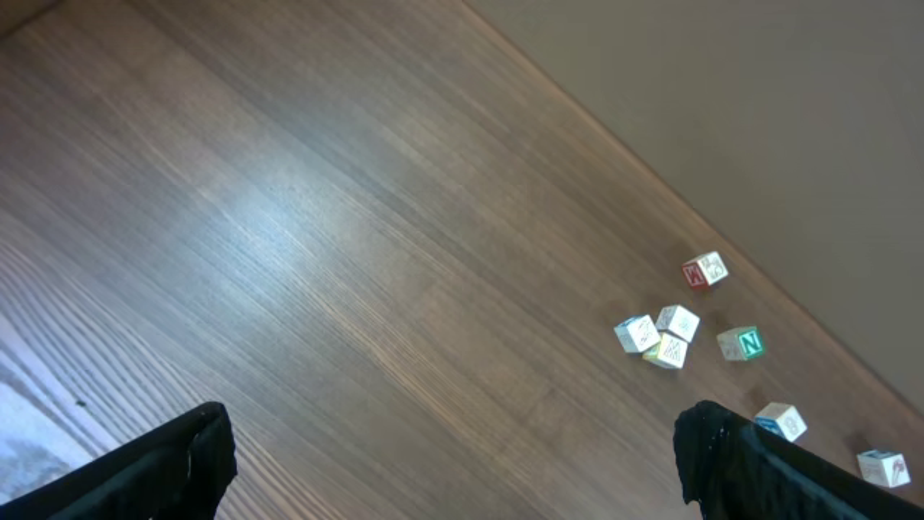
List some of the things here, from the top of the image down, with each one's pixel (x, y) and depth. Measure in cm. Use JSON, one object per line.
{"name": "white letter cube", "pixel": [705, 270], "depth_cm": 52.6}
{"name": "white letter cube", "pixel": [679, 321], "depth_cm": 50.4}
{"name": "white letter cube", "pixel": [638, 334], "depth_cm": 49.3}
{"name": "white letter cube", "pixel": [742, 343], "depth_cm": 51.5}
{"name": "white letter cube", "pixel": [670, 351], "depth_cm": 49.4}
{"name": "white letter cube", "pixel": [888, 470], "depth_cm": 51.5}

